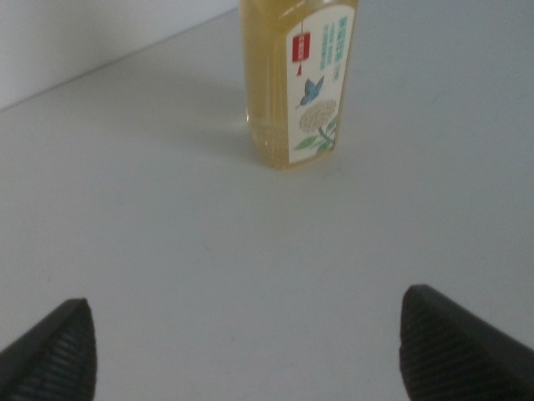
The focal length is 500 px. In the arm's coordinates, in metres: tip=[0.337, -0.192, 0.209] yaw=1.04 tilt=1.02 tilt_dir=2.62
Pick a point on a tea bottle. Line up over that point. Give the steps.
Tea bottle: pixel (297, 82)
Where the gripper would land: below the picture
Offset right in the picture ≈ 0.034 m
Offset up in the picture ≈ 0.197 m
Picture right, in the arm's axes = (cos(yaw), sin(yaw)) = (cos(1.04), sin(1.04)) = (0.506, 0.862)
Picture up, in the arm's axes = (-sin(yaw), cos(yaw)) = (-0.862, 0.506)
Move = offset right * picture right + offset up * picture up = 0.034 * (0.506, 0.862) + 0.197 * (-0.862, 0.506) = (-0.153, 0.129) m
Goal = tip + move = (0.337, -0.192) + (-0.153, 0.129) = (0.184, -0.063) m
Length of the move = sqrt((-0.153)^2 + 0.129^2) = 0.200 m
Already lined up (within 0.02 m)? 0.200 >= 0.02, so no
